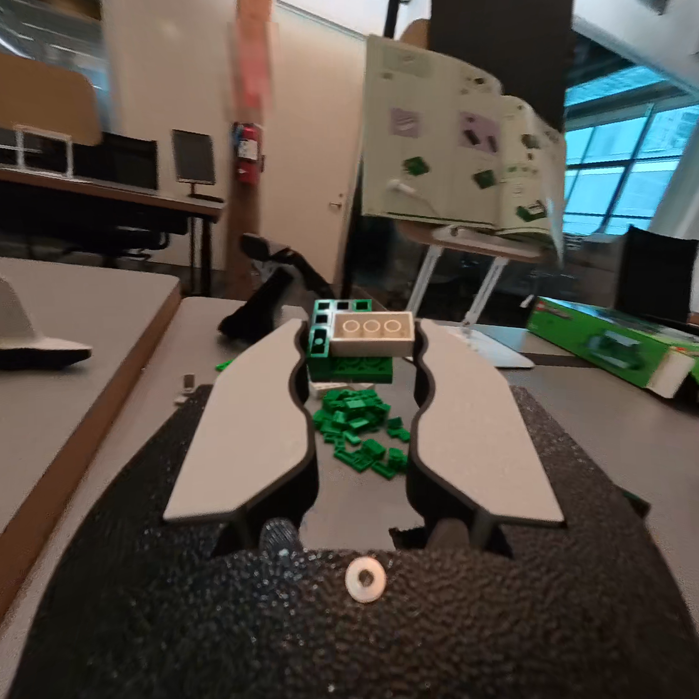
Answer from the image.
Which is closest to the camera between the point at (620, 157) and the point at (447, 324)?

point at (447, 324)

How much distance separates the camera from the point at (536, 323) in metres? Just the number.

0.7

Which has the lower depth value, the point at (310, 143) or the point at (369, 139)?

point at (369, 139)

How far does the point at (623, 183) lie from the point of view of this shot in metres? Just the number.

4.1

how far away is the point at (268, 231) from the camera in this shot
Use metres. Just the number.

3.6

Estimate, in the real 3D scene, the distance from the point at (369, 139) to the point at (623, 183). Use metres. Just the number.

5.5

